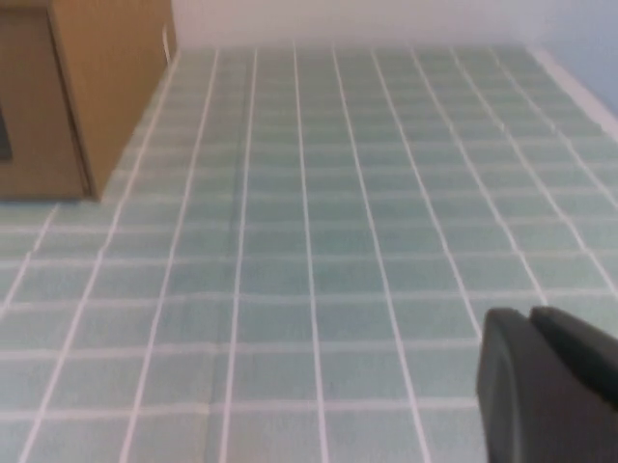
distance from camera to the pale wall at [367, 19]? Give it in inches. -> Approximately 29 in
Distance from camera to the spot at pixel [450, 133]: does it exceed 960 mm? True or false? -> False
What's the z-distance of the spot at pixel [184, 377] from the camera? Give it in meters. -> Approximately 0.32 m
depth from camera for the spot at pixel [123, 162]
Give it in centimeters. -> Approximately 51 cm
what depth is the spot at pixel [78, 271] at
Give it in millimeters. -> Approximately 394 mm
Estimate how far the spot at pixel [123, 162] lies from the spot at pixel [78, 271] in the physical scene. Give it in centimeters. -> Approximately 15 cm
